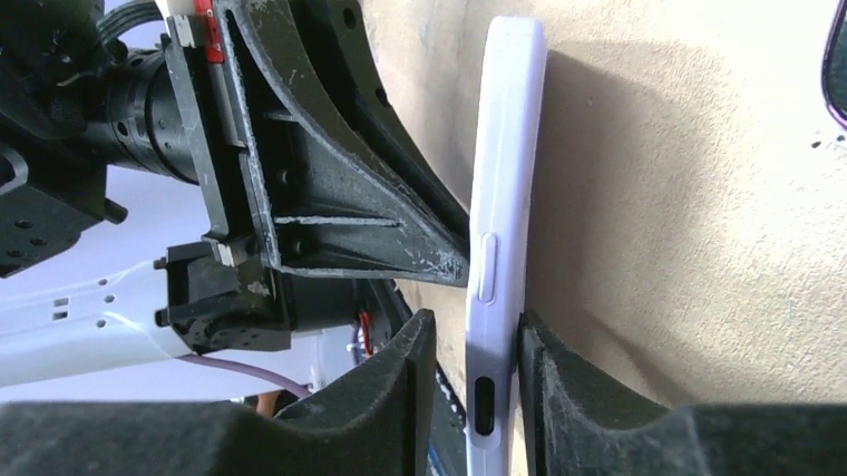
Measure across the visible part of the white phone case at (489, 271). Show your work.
Real span ≈ 1.4 cm
Edge pixels: (471, 270), (524, 274)
Apparent span = √((524 − 471)² + (274 − 270)²) = 53 px
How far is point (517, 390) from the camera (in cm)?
14.0
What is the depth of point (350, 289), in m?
0.416
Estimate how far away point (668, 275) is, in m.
0.128
